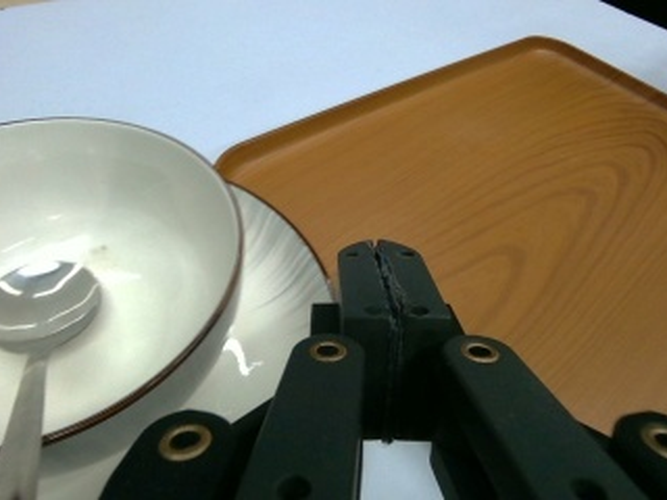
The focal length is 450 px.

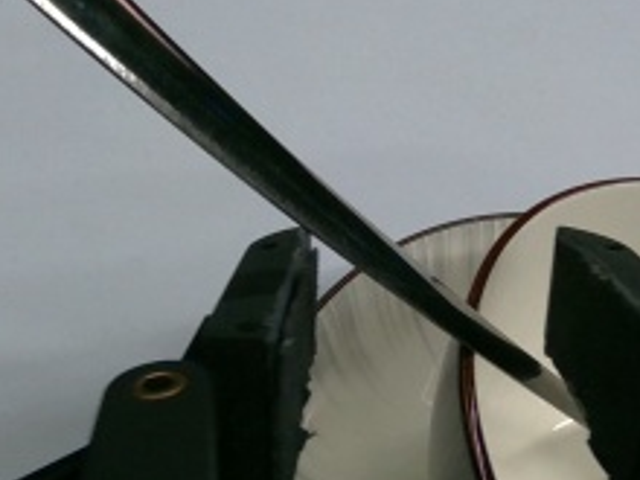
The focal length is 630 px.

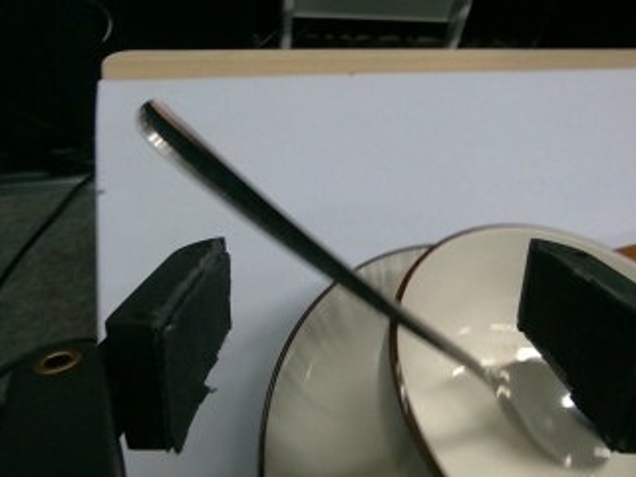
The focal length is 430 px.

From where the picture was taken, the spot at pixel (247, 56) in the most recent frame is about 42 centimeters away.
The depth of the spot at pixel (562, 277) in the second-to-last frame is 9 centimeters.
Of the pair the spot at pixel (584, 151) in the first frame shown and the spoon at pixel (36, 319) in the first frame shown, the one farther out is the spot at pixel (584, 151) in the first frame shown.
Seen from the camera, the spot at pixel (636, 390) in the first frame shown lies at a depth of 20 centimeters.
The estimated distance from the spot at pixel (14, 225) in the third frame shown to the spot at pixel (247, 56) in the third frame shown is 92 centimeters.
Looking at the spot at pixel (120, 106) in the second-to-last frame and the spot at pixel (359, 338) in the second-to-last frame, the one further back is the spot at pixel (120, 106) in the second-to-last frame.
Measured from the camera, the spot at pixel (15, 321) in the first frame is 16 centimeters away.
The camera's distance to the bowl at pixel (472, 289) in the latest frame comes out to 15 centimeters.
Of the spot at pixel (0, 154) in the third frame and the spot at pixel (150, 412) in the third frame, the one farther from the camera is the spot at pixel (0, 154) in the third frame.
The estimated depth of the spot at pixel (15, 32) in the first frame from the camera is 32 centimeters.
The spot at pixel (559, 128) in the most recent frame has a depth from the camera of 36 centimeters.
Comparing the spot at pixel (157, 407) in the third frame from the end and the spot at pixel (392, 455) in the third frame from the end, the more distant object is the spot at pixel (392, 455) in the third frame from the end.
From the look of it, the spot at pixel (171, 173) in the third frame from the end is 16 centimeters from the camera.
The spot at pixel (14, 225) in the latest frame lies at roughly 106 centimeters from the camera.
